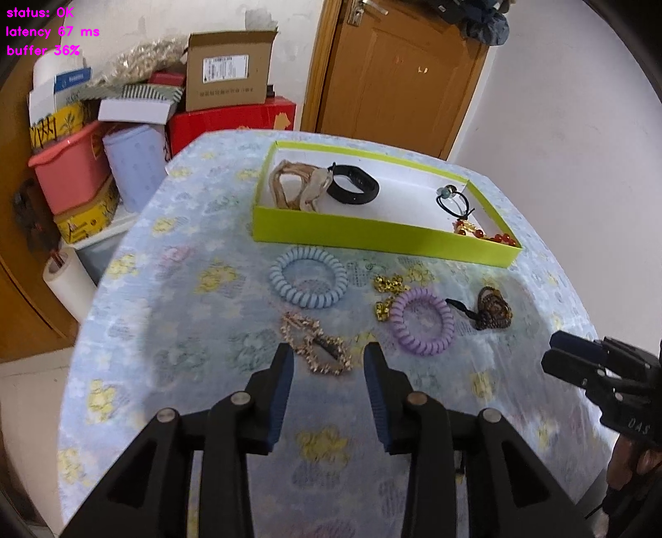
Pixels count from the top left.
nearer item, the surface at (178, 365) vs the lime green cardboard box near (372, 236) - The surface at (178, 365)
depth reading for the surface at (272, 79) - 669 mm
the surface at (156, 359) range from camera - 121 mm
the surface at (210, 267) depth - 172 mm
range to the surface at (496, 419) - 56 mm
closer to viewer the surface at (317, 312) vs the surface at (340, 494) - The surface at (340, 494)
